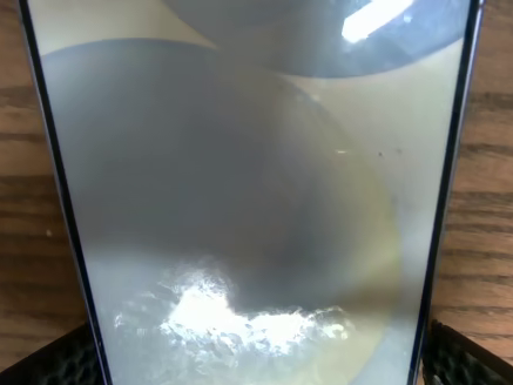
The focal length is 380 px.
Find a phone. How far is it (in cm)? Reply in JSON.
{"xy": [251, 116], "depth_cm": 7.0}
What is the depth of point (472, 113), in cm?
7.8
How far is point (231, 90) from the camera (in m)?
0.069
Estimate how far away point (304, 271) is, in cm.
8.1
